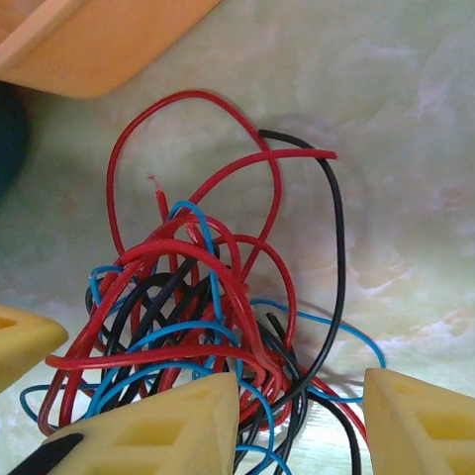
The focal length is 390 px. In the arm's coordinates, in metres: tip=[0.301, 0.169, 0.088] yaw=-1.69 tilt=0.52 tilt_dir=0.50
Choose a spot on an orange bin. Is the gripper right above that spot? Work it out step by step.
Orange bin: at (74, 48)
Going straight down, the gripper lands at: (355, 319)
Error right in the image ~ -0.090 m
Error up in the image ~ 0.108 m
Image right, in the arm's axes = (cos(yaw), sin(yaw)) = (cos(-1.69), sin(-1.69)) = (-0.119, -0.993)
Image up, in the arm's axes = (-sin(yaw), cos(yaw)) = (0.993, -0.119)
Move = error right * image right + error up * image up = -0.090 * (-0.119, -0.993) + 0.108 * (0.993, -0.119) = (0.118, 0.077) m
New position = tip + move = (0.301, 0.169) + (0.118, 0.077) = (0.419, 0.246) m
Distance to move = sqrt(0.118**2 + 0.077**2) = 0.141 m
Lined up (within 0.02 m)? 0.141 >= 0.02, so no
